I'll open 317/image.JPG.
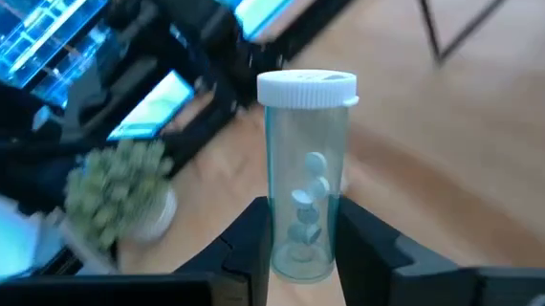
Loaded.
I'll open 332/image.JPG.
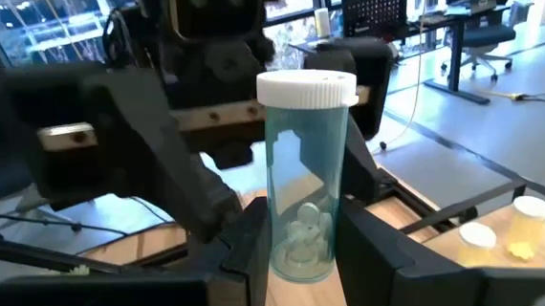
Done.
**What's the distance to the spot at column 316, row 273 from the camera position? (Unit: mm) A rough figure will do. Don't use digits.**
ninety-five millimetres

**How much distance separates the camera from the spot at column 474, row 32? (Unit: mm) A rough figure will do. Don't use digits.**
three thousand one millimetres

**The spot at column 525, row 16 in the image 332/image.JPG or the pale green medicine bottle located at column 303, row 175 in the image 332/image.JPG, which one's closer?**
the pale green medicine bottle located at column 303, row 175 in the image 332/image.JPG

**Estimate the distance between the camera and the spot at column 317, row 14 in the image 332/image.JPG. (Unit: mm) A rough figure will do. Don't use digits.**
two thousand five hundred fifty-four millimetres

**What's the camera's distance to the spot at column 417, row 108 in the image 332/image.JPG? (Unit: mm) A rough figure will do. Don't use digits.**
two thousand eight hundred forty-five millimetres

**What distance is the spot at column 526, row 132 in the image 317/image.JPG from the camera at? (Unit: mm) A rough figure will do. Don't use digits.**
two hundred fifty-nine millimetres

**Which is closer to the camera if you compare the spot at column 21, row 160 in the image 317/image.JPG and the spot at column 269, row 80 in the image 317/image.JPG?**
the spot at column 269, row 80 in the image 317/image.JPG

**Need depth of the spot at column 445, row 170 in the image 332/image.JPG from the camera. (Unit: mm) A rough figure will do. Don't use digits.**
two thousand eleven millimetres

